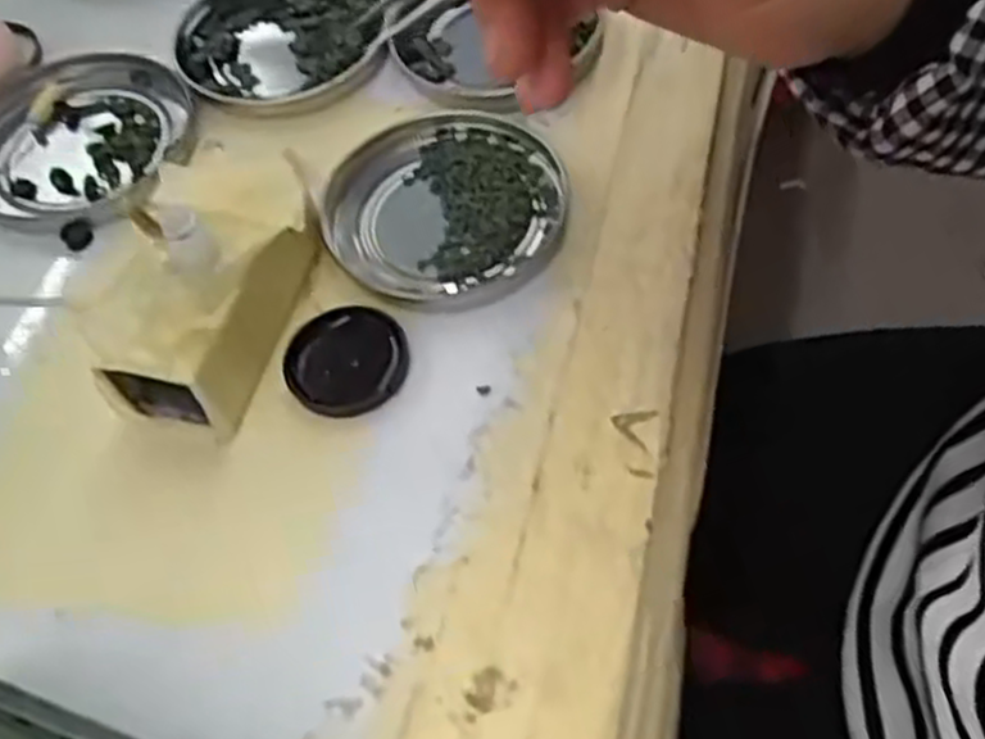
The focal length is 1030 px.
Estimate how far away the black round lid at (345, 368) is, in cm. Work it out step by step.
Endpoints: (282, 360), (410, 360)
Actual size: about 3.8 cm
Size in pixels = 410 - 282 = 128 px
Depth = focal length * actual size / size in pixels = 1030 * 3.8 / 128 = 30.6 cm
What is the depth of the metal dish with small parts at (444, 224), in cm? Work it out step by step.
Endpoints: (319, 212), (568, 212)
Actual size: about 8.2 cm
Size in pixels = 568 - 319 = 249 px
Depth = focal length * actual size / size in pixels = 1030 * 8.2 / 249 = 33.9 cm
